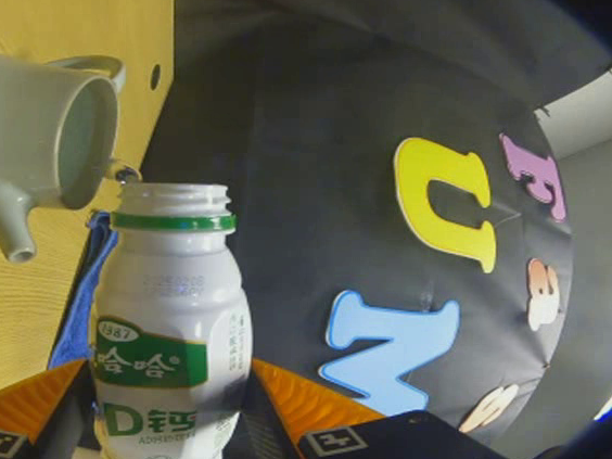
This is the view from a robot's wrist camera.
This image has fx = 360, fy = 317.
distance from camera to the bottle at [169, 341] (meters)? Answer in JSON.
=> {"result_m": 0.096}
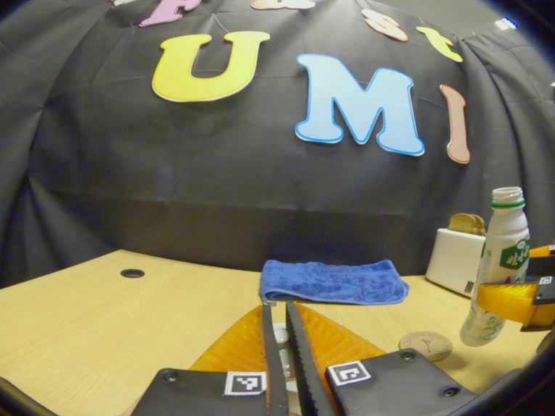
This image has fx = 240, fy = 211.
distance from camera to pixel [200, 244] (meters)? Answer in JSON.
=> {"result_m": 0.556}
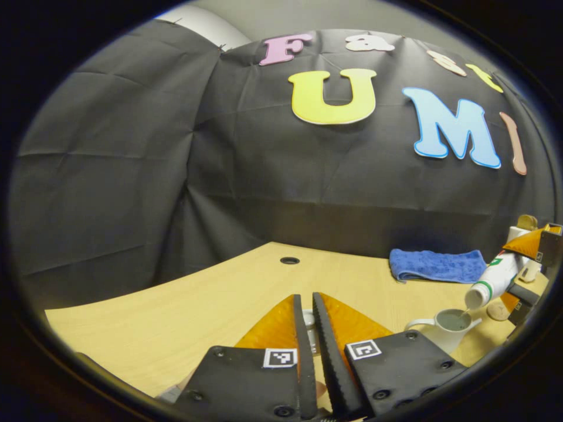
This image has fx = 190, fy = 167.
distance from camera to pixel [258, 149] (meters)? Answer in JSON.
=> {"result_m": 0.638}
